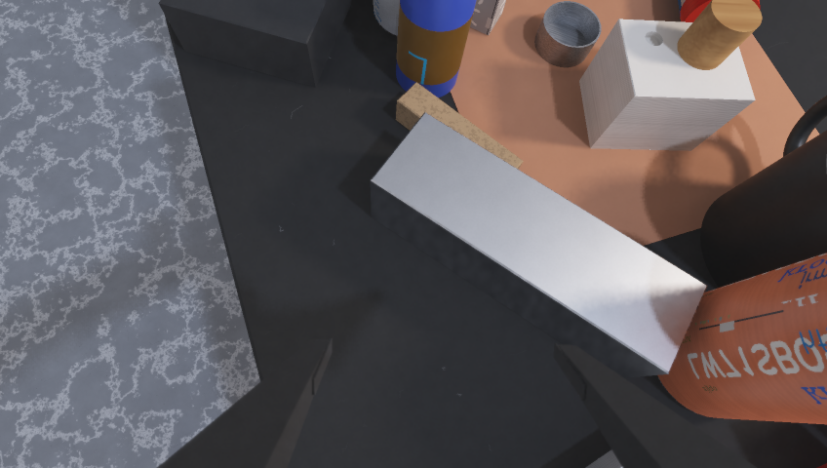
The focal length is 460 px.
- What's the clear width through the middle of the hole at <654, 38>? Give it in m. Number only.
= 0.01
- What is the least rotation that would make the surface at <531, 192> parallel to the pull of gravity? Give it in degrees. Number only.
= 90
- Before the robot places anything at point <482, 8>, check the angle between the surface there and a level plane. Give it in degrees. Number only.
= 90
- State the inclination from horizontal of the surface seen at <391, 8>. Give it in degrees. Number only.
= 90
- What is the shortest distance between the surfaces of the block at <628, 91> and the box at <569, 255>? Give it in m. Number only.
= 0.07
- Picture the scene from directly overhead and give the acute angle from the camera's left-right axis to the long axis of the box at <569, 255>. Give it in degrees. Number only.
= 34
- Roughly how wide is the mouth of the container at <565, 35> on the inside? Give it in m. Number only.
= 0.04
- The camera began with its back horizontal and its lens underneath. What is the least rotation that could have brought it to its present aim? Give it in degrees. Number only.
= 20
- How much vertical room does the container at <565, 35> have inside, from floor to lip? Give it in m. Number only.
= 0.02
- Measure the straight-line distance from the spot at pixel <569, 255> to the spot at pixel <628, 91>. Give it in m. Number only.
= 0.11
